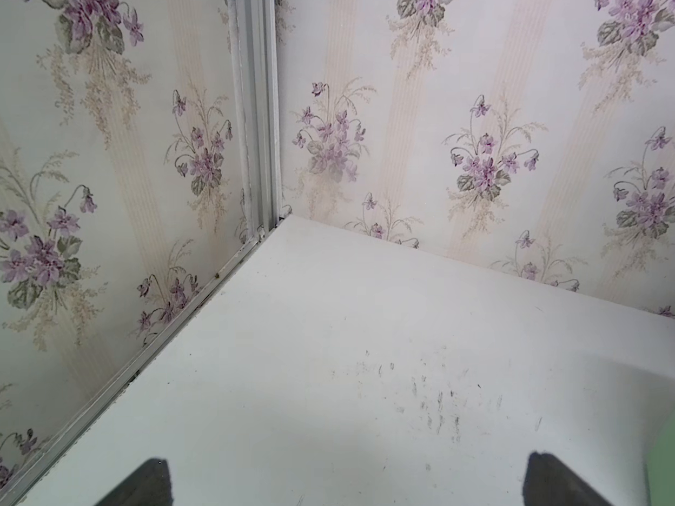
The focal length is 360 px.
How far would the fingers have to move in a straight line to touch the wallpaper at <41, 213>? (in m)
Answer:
0.331 meters
